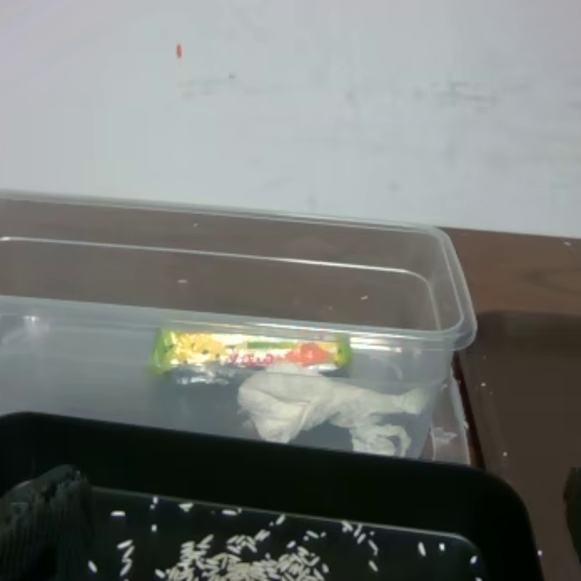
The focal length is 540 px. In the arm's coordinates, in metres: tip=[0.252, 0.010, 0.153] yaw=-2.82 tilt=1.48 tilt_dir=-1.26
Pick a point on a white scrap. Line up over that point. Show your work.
White scrap: at (323, 406)
Where the gripper would land: below the picture
Error right in the picture ≈ 0.009 m
Error up in the picture ≈ 0.168 m
Picture right, in the arm's axes = (cos(yaw), sin(yaw)) = (cos(-2.82), sin(-2.82)) = (-0.949, -0.316)
Picture up, in the arm's axes = (-sin(yaw), cos(yaw)) = (0.316, -0.949)
Move = error right · picture right + error up · picture up = 0.009 · (-0.949, -0.316) + 0.168 · (0.316, -0.949) = (0.045, -0.162) m
Goal = tip + move = (0.252, 0.010) + (0.045, -0.162) = (0.297, -0.152) m
Length of the move = √(0.045² + (-0.162)²) = 0.168 m
Already lined up (within 0.02 m)? 0.168 ≥ 0.02, so no
